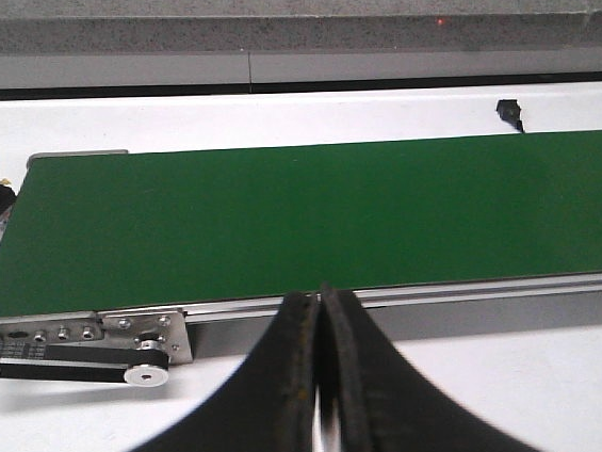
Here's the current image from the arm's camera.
Pixel (126, 46) appears at a camera distance of 55 cm.
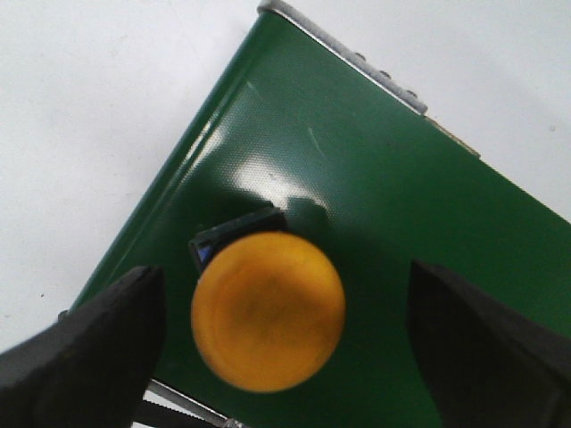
Pixel (194, 387) appears at a camera distance of 18 cm.
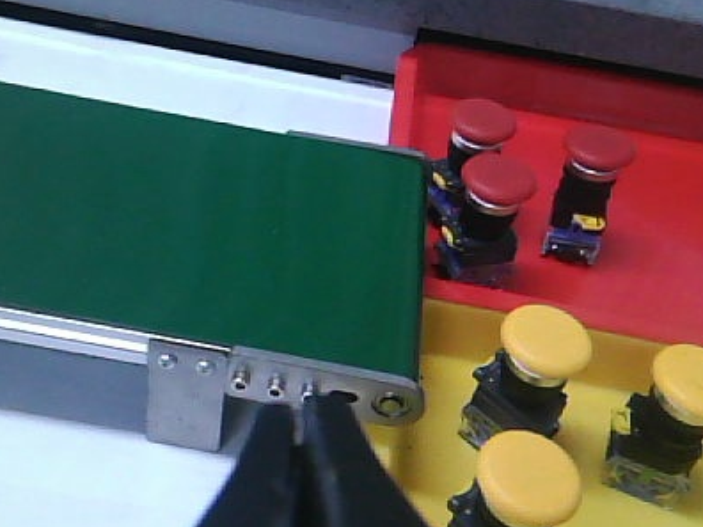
Pixel (284, 25) appears at a camera distance of 61 cm.
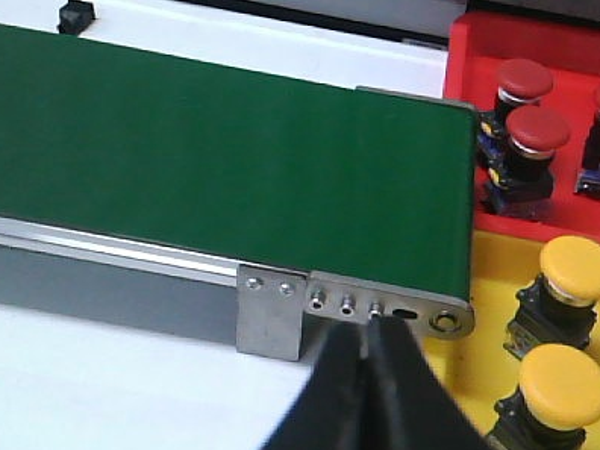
Pixel (570, 205) appears at a camera distance of 49 cm.
